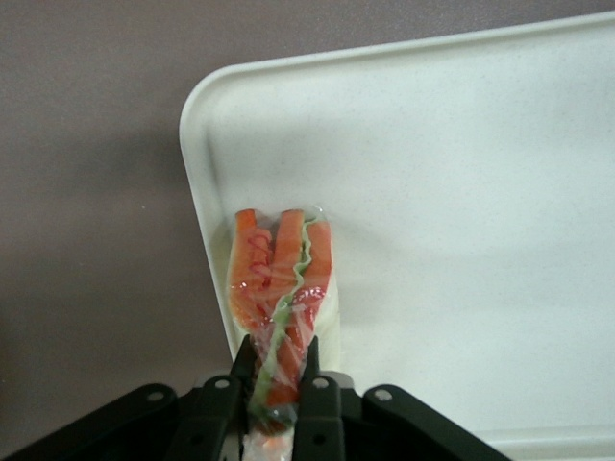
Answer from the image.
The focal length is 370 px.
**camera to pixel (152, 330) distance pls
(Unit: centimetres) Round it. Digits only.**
24

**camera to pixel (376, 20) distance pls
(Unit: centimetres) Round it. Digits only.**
17

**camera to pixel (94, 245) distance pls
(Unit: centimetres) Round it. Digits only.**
22

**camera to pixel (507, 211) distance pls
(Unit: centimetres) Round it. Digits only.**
20

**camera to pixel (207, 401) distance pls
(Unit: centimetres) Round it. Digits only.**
11

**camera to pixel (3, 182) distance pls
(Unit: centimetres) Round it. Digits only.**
21

